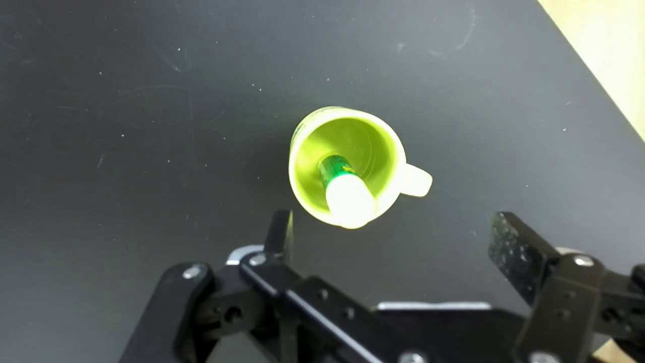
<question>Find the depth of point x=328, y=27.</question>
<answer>0.336 metres</answer>
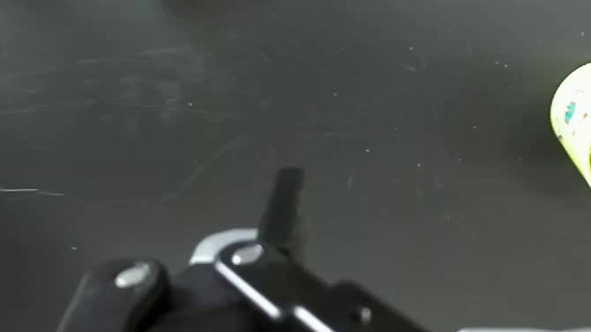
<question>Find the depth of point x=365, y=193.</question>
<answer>0.562 metres</answer>
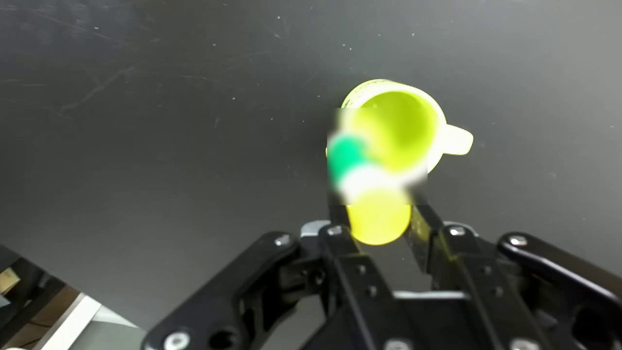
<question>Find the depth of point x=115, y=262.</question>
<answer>0.462 metres</answer>
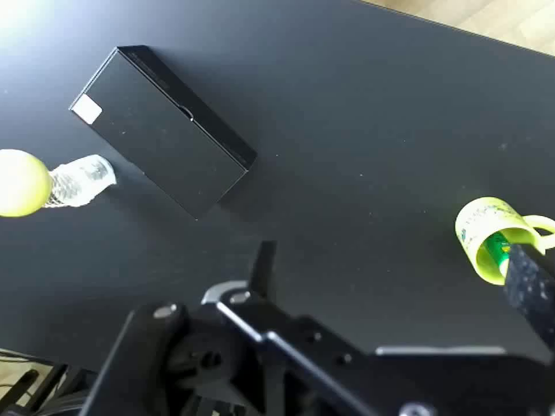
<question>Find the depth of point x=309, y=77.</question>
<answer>0.549 metres</answer>
